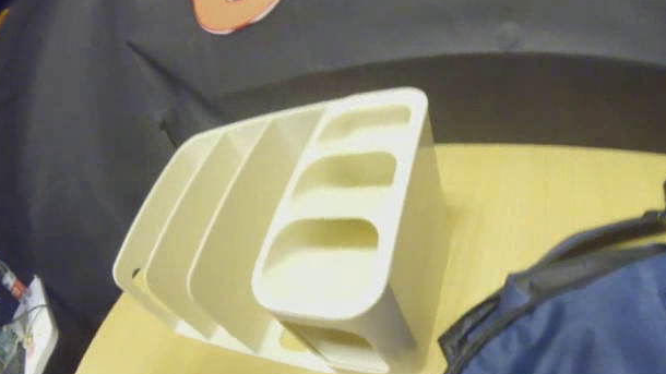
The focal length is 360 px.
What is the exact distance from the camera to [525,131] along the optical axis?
1.806 ft

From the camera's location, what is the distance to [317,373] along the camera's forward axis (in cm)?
33.4

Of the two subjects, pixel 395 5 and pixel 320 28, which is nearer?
pixel 395 5

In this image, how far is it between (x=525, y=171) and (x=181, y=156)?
52.5 centimetres

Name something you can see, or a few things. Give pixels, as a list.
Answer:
- white bookshelf (320, 231)

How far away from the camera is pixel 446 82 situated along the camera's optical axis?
0.573 m

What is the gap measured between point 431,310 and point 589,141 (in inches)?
17.11

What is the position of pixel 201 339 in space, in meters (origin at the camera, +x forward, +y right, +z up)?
(0.446, -0.200, -0.225)

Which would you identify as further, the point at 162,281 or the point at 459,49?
the point at 459,49

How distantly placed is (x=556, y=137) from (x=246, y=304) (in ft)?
1.811

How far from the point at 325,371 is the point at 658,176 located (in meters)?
0.558

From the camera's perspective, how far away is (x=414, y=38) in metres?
0.556

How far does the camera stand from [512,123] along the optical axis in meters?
0.557

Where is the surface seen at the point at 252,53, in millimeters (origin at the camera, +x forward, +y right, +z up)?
(743, -191, 342)

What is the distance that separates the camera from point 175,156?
1.701 feet

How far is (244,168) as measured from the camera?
0.415m

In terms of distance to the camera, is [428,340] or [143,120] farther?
[143,120]

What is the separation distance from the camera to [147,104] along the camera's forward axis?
0.797m
